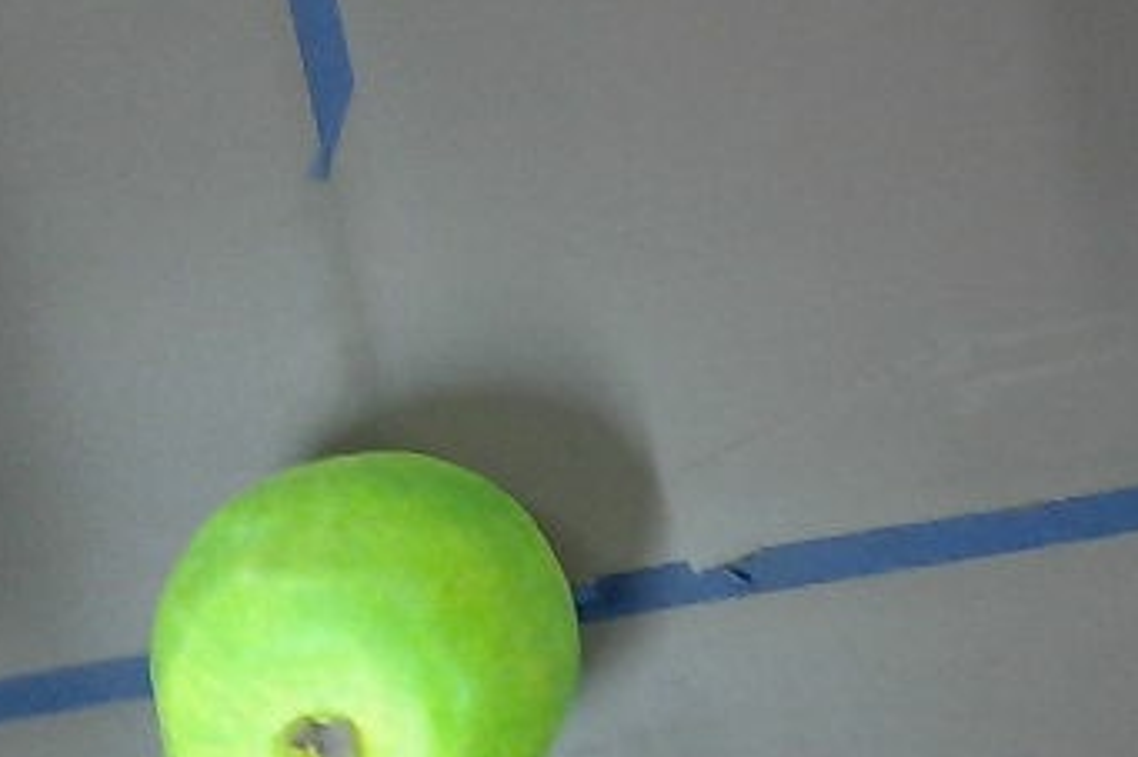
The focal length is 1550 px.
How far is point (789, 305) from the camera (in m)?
0.325
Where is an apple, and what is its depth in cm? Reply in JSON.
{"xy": [365, 625], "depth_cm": 27.6}
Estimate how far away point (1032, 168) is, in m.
0.318
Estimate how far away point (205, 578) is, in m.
0.283
